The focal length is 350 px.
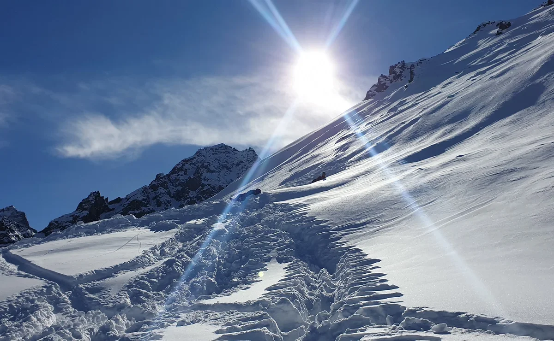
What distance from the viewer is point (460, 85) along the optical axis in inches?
1242

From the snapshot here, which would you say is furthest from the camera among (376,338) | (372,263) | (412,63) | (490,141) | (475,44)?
(412,63)

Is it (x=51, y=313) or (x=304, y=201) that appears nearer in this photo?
(x=51, y=313)

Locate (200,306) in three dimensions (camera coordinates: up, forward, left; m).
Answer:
(-2.92, 7.57, 1.64)

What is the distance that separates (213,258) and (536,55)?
2724 centimetres

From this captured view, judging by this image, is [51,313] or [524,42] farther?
[524,42]

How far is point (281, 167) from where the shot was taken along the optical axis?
4003 cm

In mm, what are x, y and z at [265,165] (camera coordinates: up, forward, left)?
(682, 49500, 1655)

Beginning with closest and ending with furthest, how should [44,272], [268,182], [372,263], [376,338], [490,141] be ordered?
[376,338]
[372,263]
[44,272]
[490,141]
[268,182]

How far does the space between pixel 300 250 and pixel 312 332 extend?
15.8 feet

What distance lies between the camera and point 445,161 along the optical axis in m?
15.4

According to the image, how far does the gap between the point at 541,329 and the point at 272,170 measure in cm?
3744

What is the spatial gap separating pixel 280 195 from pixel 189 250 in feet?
27.8

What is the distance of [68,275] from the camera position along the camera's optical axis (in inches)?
352

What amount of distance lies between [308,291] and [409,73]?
65084 mm

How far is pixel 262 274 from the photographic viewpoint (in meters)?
9.23

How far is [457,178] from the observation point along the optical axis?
12188mm

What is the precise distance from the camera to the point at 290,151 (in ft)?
166

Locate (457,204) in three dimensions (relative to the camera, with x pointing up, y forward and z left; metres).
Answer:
(-0.97, 10.05, -5.15)

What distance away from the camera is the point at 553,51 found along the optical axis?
23.0m

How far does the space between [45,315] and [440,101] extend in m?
30.5

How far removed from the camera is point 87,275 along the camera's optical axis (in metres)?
9.12

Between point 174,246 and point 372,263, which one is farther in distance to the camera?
point 174,246
